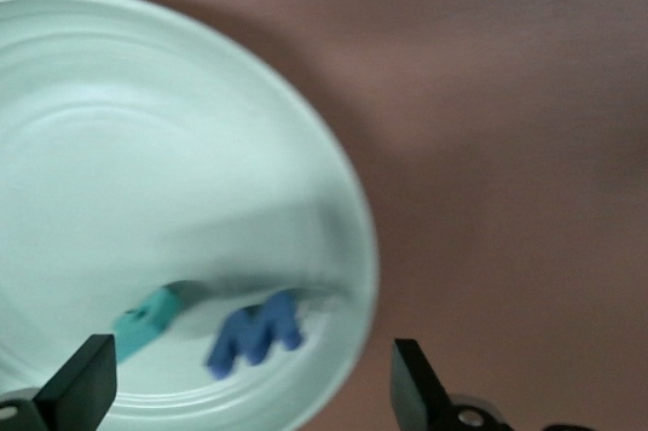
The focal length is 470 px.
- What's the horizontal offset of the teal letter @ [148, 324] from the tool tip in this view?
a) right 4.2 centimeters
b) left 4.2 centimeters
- b
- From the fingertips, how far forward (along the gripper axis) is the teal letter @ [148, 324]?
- 1.5 centimeters.
